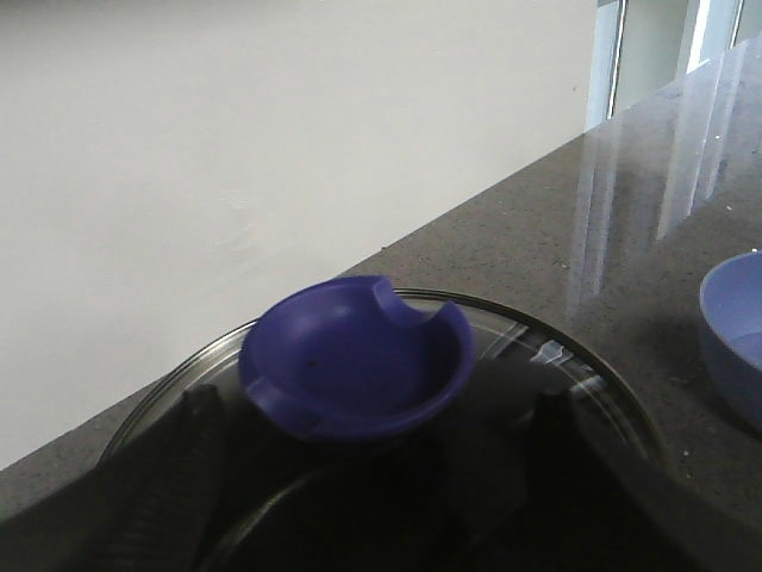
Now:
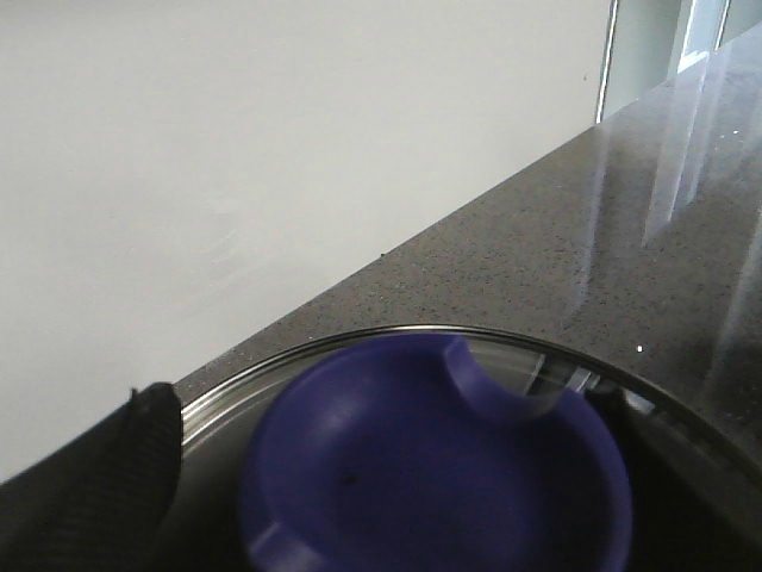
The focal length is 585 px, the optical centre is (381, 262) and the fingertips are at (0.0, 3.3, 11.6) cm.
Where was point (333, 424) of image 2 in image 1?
[301, 330]
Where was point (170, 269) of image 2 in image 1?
[194, 256]
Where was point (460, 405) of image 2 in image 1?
[383, 318]
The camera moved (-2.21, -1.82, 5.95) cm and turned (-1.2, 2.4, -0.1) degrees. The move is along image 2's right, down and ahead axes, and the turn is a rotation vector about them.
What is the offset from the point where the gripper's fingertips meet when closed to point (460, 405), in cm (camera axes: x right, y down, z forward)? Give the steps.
In image 1: (383, 318)
Lens distortion: small
Without the rotation = (383, 318) rotated by (1.2, -2.4, 0.1) degrees = (358, 306)
Shift in x = 358 - 460 = -102 px
Pixels from centre = 358 - 381 = -23 px
Depth = (focal length × move right - pixels from centre × move ahead) / shift = (585 × (-2.21) - (-23) × 5.95) / (-102) = (-1292.85 - (-136.85)) / (-102) = -1156 / (-102) = 11.3 cm
Right of the camera = (x - centre x) × depth / focal length = (460 - 381) × 11.3 / 585 = 1.5 cm
Down from the camera = (y - centre y) × depth / focal length = (405 - 262) × 11.3 / 585 = 2.8 cm
Offset = (right, down, depth) - fingertips = (1.5, 2.8, 11.3) - (0.0, 3.3, 11.6) = (1.5, -0.5, -0.3) cm
Would closing now pinch that exact spot? yes
